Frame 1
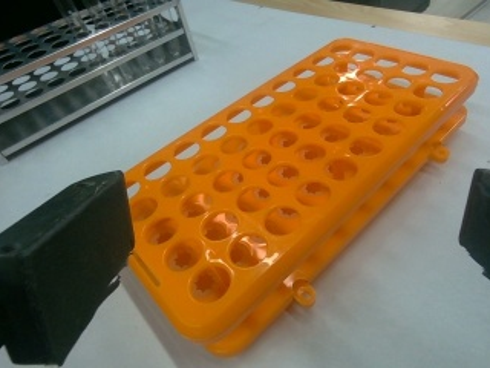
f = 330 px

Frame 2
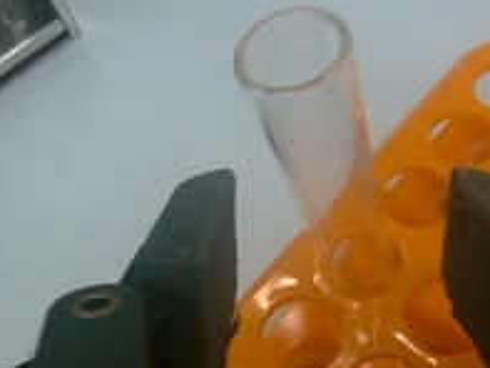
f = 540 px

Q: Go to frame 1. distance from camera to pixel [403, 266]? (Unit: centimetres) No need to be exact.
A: 18cm
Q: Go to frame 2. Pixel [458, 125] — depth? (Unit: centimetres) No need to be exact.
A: 14cm
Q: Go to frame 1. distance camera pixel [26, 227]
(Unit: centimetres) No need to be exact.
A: 7cm
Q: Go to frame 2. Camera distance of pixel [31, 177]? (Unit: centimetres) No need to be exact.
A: 23cm
